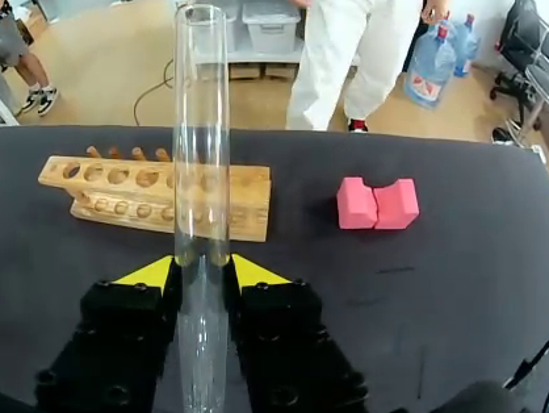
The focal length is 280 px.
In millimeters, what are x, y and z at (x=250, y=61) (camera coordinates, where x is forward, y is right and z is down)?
(1430, -113, -823)

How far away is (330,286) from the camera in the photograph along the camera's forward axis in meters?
0.27

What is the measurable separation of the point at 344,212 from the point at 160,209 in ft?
0.64

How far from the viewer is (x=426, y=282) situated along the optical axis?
10.63 inches

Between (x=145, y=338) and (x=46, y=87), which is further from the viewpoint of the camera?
(x=46, y=87)

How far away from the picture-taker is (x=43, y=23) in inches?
84.36

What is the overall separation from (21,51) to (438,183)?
223.8 centimetres

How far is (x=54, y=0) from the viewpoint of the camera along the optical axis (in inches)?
92.80

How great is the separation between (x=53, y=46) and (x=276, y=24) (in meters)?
2.63

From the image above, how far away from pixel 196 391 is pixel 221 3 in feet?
5.72

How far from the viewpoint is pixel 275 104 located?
4.713 feet

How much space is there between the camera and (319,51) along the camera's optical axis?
737 mm

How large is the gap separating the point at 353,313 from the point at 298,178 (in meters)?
0.17

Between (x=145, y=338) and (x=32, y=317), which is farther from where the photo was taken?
(x=32, y=317)

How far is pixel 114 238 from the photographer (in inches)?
11.02

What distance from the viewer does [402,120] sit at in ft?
4.56

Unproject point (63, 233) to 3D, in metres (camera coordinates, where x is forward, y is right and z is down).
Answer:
(0.276, -0.258, 0.046)

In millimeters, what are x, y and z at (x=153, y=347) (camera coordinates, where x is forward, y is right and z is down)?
(62, -29, 39)

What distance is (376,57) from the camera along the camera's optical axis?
834 mm

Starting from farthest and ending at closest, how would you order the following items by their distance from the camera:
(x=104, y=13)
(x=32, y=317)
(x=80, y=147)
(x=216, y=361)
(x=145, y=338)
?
(x=104, y=13) > (x=80, y=147) > (x=32, y=317) > (x=216, y=361) > (x=145, y=338)

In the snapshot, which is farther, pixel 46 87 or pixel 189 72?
pixel 46 87

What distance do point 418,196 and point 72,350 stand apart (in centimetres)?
35.6

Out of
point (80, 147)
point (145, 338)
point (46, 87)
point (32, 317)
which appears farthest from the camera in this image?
point (46, 87)
